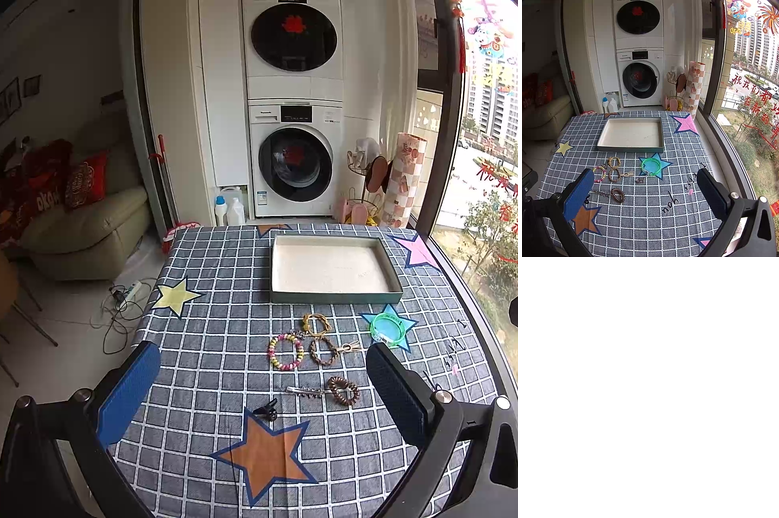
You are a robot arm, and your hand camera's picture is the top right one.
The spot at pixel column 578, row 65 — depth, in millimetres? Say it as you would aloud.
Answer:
one thousand forty-three millimetres
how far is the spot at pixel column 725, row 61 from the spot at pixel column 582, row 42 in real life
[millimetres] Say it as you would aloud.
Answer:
one thousand four hundred eighty-one millimetres
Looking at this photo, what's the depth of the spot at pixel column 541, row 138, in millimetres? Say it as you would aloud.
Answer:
one thousand one hundred fourteen millimetres
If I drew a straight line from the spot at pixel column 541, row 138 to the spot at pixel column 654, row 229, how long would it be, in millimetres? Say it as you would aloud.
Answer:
one thousand six hundred ninety millimetres
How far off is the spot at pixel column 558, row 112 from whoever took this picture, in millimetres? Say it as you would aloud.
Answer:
one thousand ninety-one millimetres
